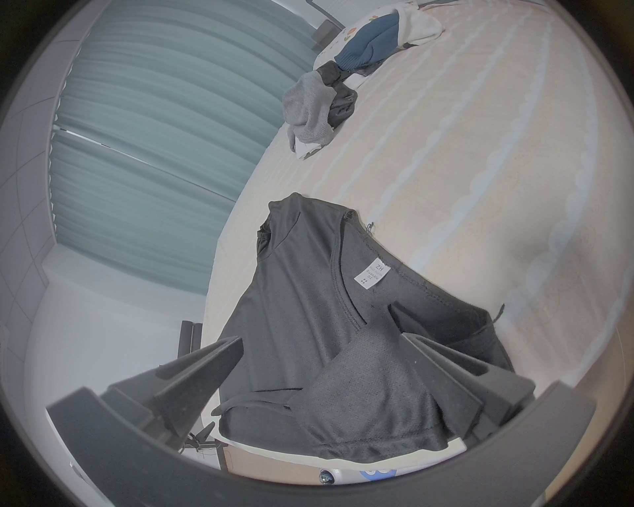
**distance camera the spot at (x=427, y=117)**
Roughly 15.7 centimetres.

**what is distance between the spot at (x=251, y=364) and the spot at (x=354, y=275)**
Somewhere around 27.5 centimetres.

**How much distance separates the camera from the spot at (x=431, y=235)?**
Depth: 13.0 centimetres.

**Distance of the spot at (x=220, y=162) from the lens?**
It's about 125.3 centimetres away.

